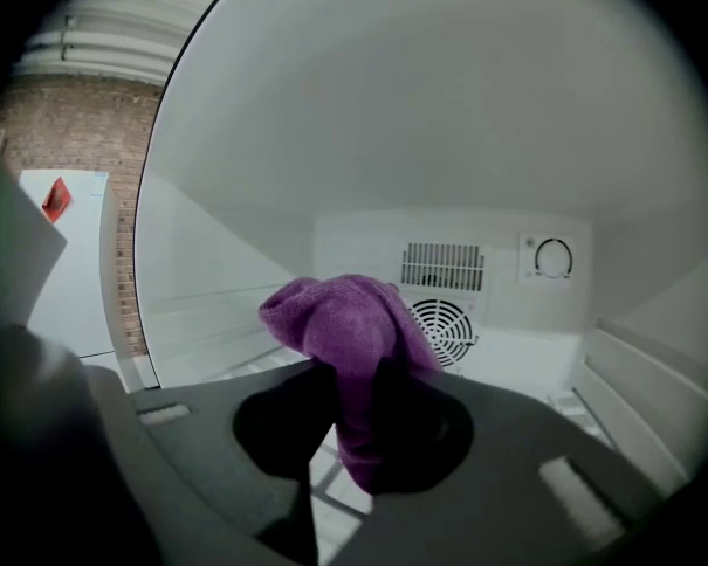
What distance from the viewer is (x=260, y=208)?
0.159 m

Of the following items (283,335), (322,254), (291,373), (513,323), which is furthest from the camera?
(322,254)

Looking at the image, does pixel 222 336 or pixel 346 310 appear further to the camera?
pixel 222 336

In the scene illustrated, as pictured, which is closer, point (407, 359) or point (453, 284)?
point (407, 359)

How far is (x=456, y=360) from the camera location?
0.173m

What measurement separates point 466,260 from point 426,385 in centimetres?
14.1

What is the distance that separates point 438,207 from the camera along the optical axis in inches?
6.28

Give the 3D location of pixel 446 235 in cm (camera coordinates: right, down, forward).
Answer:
(9.5, -4.8, 16.6)

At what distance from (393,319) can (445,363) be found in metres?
0.135

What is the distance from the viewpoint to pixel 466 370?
0.169 metres

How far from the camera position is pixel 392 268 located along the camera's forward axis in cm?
19.7

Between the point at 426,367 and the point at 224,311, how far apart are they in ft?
0.583

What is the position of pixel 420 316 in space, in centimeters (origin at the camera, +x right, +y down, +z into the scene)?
(7.1, 3.6, 18.3)

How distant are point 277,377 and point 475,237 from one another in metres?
0.194

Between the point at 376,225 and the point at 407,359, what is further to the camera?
the point at 376,225

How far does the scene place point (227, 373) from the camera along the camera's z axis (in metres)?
0.151

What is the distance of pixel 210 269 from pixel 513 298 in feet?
0.938

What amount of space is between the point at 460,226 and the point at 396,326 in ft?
0.434

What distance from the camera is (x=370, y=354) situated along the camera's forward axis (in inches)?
3.52

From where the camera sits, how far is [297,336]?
3.88 inches

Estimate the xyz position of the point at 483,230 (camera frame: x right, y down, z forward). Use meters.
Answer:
(0.128, -0.050, 0.148)

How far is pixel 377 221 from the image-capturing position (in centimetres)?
19.6

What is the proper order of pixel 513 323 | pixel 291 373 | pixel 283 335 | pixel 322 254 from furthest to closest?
pixel 322 254, pixel 513 323, pixel 283 335, pixel 291 373
